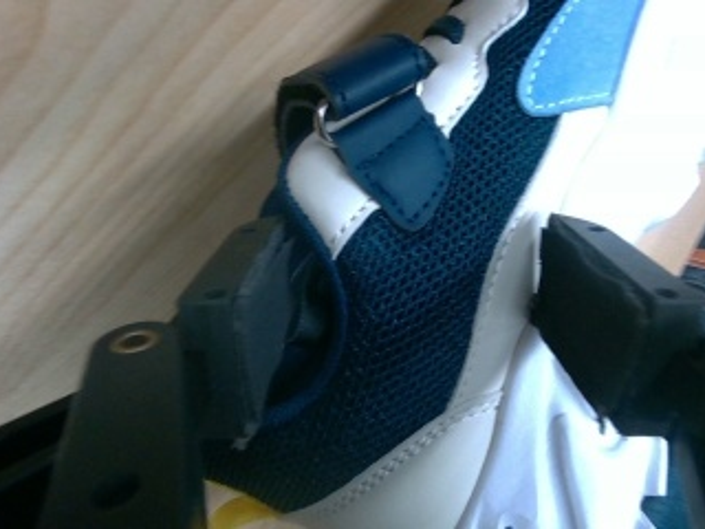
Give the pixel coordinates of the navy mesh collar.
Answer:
(424, 274)

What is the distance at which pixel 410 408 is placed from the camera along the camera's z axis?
0.334 feet

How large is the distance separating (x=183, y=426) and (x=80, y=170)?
0.370ft

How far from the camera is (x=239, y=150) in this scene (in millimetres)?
157

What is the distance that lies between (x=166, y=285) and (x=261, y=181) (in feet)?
0.144

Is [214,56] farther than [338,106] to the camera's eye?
Yes

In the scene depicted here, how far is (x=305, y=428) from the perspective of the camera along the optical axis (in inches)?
3.69

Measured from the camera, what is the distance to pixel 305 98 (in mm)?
88

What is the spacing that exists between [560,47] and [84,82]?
0.432 ft

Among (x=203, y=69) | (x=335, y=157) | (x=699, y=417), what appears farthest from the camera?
(x=203, y=69)

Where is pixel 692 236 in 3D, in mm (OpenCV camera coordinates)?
(172, -14, 230)

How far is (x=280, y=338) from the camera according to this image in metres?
0.088

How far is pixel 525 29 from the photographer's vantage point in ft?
0.353

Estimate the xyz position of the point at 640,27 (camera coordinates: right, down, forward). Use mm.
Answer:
(73, -60, 115)

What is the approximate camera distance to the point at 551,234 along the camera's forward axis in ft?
0.303

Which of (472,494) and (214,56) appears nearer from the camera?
(472,494)

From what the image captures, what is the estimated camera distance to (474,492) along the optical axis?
0.102 m

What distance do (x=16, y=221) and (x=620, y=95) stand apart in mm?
163
